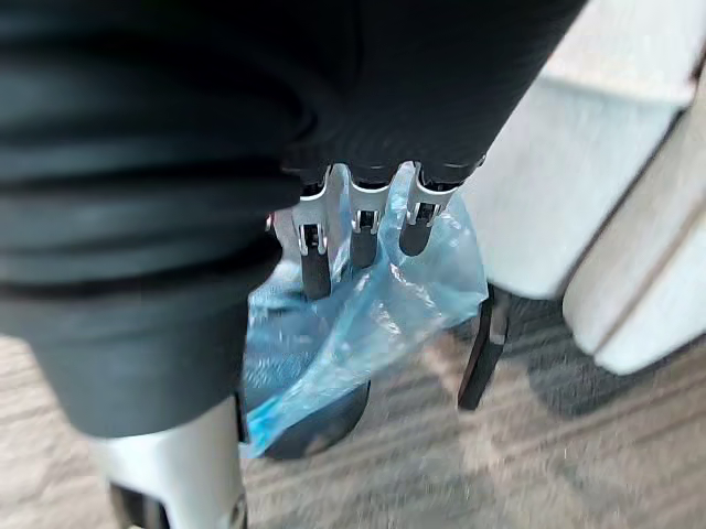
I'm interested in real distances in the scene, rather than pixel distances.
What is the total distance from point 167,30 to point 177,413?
0.059 meters

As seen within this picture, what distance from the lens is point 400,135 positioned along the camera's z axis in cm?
7.2

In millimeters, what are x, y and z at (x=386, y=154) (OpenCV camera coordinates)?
(11, -29, 79)

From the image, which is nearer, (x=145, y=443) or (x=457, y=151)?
(x=145, y=443)

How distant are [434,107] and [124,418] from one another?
8.1 cm

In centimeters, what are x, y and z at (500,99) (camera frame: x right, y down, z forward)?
(3.2, -3.6, 6.7)

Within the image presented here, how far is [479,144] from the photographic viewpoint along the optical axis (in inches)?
3.19

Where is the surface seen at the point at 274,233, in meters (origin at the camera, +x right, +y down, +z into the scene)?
(-0.014, -0.009, 0.071)

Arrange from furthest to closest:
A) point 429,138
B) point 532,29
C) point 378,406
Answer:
point 378,406, point 429,138, point 532,29

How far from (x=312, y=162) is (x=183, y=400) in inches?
2.21

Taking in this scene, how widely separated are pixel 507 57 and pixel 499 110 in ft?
0.050

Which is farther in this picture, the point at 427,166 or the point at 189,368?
the point at 427,166

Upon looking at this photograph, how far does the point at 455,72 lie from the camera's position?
0.058m

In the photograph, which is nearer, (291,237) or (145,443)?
(145,443)

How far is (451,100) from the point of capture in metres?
0.065

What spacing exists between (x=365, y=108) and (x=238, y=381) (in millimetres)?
61

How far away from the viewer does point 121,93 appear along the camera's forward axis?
0.121ft

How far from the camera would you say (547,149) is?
0.170 m

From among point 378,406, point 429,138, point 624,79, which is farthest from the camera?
point 378,406

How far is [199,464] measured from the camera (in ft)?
0.217

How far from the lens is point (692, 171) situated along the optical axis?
5.38 inches

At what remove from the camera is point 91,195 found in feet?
0.134

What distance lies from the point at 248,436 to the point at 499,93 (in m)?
0.093
